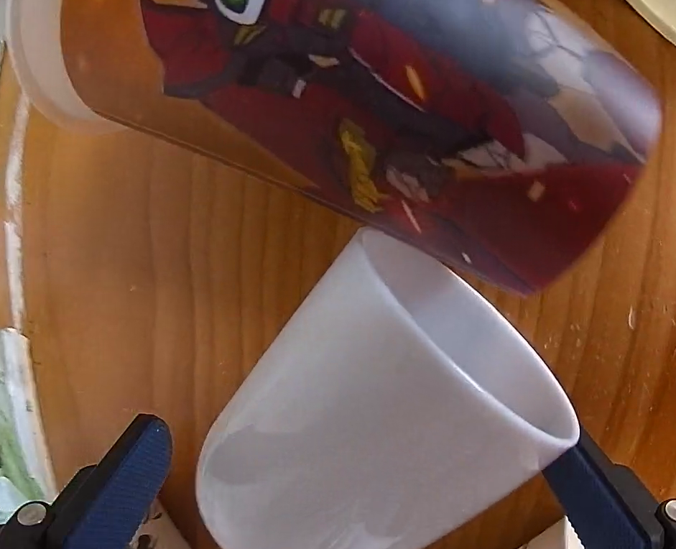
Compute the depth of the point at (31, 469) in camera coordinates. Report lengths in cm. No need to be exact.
22 centimeters
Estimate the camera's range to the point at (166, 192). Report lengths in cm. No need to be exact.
15 centimeters
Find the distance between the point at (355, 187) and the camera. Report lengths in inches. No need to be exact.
3 inches
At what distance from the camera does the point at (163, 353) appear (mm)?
163 millimeters
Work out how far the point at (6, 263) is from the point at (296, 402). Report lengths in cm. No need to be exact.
22 centimeters
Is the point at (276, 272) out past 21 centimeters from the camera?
no
